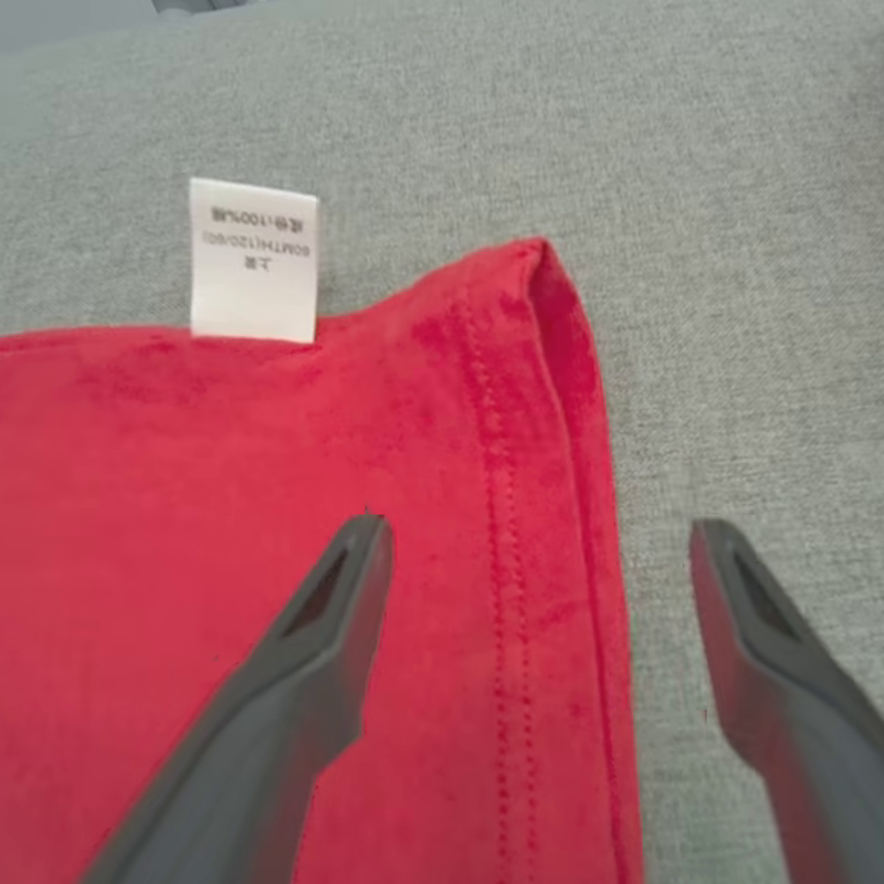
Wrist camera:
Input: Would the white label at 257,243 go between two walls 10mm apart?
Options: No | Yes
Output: No
